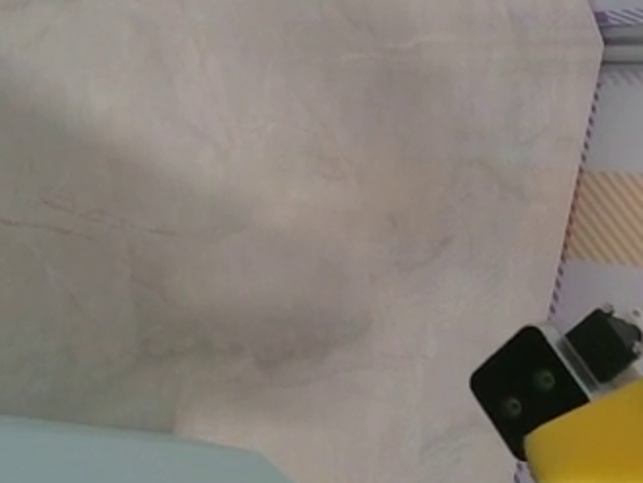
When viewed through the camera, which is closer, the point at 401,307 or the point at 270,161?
the point at 270,161

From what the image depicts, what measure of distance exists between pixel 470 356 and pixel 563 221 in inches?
8.12

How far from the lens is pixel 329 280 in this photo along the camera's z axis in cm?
34.0

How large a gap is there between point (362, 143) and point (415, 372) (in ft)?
0.48

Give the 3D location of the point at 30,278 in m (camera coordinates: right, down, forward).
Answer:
(-0.079, 0.010, 0.208)

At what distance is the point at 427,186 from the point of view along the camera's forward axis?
0.41 metres

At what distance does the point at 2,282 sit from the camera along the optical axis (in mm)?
201

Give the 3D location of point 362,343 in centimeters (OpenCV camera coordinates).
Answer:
(2.0, 5.0, 37.2)

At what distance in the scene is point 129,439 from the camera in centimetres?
22.5

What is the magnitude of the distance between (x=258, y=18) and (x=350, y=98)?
0.231ft

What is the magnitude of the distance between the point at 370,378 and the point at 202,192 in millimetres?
161

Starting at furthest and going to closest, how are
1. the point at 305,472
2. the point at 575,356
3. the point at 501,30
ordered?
the point at 501,30 > the point at 305,472 > the point at 575,356

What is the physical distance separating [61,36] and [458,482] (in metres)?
0.41

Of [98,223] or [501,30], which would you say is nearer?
[98,223]

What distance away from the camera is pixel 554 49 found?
571mm

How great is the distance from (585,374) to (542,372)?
15 mm

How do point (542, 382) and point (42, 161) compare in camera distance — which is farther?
point (542, 382)

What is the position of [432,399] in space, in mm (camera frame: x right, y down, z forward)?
(67, 96, 457)

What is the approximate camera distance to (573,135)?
647 millimetres

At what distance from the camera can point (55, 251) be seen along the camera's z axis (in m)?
0.21

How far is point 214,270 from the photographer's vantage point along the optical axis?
27.3cm

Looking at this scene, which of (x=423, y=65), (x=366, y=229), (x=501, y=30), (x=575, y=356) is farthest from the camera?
(x=501, y=30)

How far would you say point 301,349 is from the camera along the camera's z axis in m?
0.33
